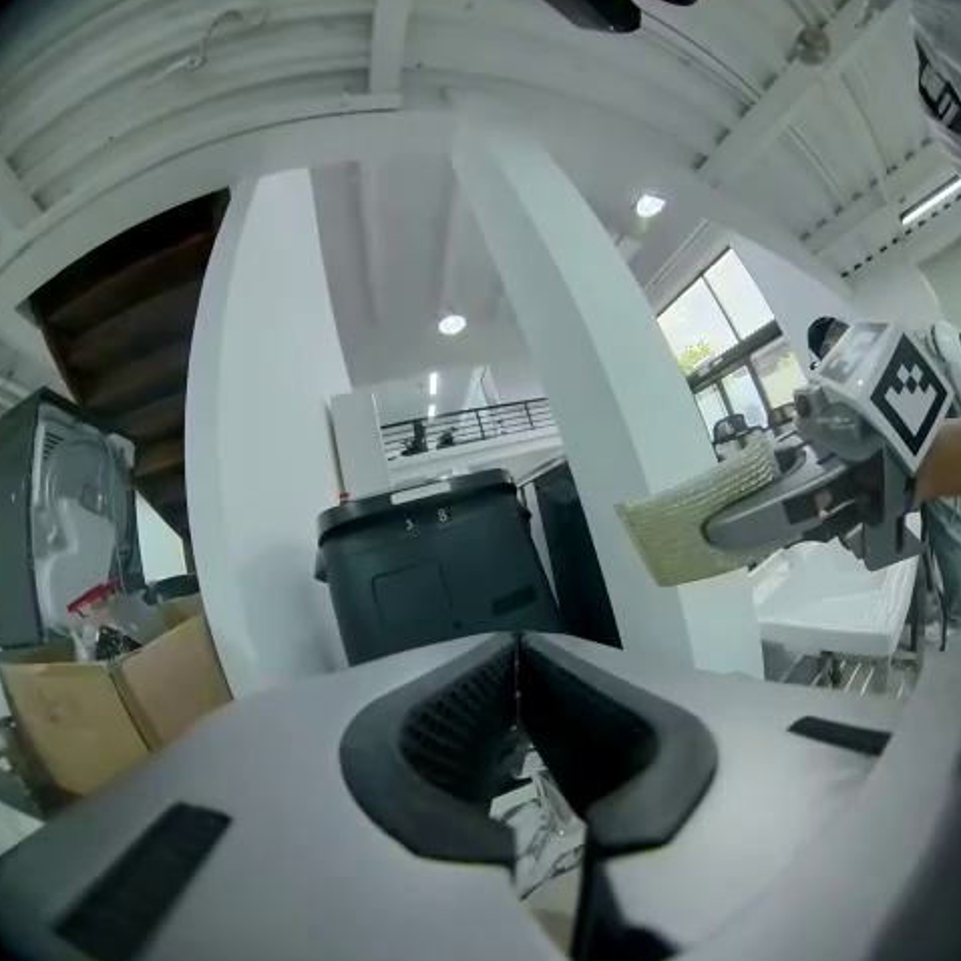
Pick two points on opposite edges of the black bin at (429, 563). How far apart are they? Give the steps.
Real size: about 53.1 cm
Edges: (330, 587), (534, 548)
Apparent size = sqrt((534 - 330)^2 + (587 - 548)^2) = 208 px
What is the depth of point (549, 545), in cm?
117.4
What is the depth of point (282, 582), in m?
0.672
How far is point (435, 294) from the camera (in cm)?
474.1
